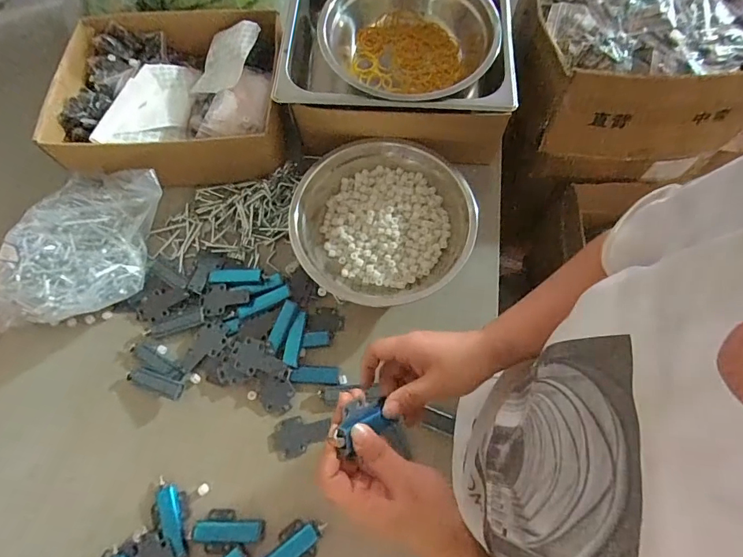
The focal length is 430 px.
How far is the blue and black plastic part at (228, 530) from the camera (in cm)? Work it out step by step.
Opposite edges: (191, 530), (265, 530)
Physical size ~ 8.4 cm
Apparent size = 265 - 191 = 74 px
Distance = focal length * physical size / apparent size = 430 * 8.4 / 74 = 48.8 cm
